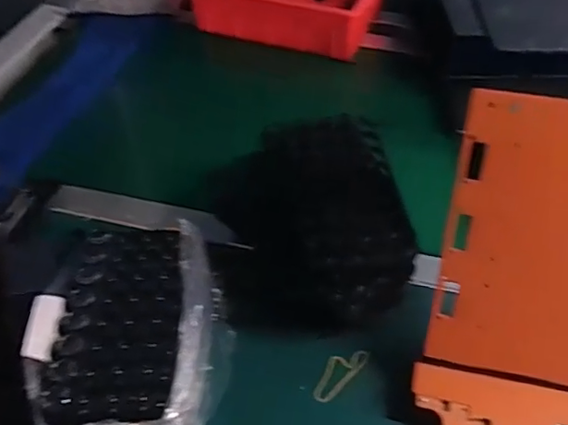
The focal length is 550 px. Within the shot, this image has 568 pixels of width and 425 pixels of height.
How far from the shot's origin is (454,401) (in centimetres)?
46.7

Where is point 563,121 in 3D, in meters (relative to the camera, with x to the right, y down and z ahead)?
(0.213, -0.070, 0.411)

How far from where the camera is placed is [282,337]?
1.772 ft

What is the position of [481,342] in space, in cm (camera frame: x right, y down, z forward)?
(17.0, 11.2, 46.4)

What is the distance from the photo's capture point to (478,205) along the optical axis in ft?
1.467

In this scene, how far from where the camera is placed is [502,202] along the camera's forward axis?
0.441 m

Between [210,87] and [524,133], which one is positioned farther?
[210,87]

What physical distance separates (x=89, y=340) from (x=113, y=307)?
3.9cm

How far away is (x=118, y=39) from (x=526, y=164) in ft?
2.410

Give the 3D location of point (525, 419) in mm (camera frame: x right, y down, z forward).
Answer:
(206, 177, 457)

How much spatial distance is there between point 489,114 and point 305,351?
10.94 inches

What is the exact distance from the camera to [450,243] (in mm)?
460

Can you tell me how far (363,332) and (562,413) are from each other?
0.189 metres

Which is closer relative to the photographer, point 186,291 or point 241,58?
point 186,291

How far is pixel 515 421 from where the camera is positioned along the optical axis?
45.5cm

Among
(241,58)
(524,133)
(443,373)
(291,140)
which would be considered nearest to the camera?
(524,133)

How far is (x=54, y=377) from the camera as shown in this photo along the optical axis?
44.9 cm

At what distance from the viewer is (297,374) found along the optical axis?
0.532 metres

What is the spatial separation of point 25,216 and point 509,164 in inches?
21.11

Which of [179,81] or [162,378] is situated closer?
[162,378]

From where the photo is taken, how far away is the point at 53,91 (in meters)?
0.830

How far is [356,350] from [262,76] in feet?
1.700

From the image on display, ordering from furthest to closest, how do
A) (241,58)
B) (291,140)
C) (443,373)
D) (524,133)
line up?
1. (241,58)
2. (291,140)
3. (443,373)
4. (524,133)
